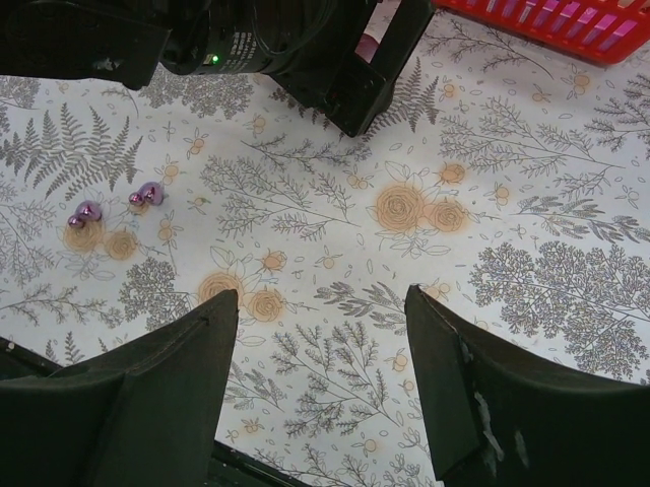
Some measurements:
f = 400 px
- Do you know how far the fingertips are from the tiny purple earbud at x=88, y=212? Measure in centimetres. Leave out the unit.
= 30.1
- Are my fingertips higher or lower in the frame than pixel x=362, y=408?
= higher
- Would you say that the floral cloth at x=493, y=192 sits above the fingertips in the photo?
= yes
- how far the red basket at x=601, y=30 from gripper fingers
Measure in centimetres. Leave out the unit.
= 34.2
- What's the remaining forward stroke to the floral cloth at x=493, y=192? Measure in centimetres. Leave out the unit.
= 17.6
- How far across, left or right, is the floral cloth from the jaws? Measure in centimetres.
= right by 14.5
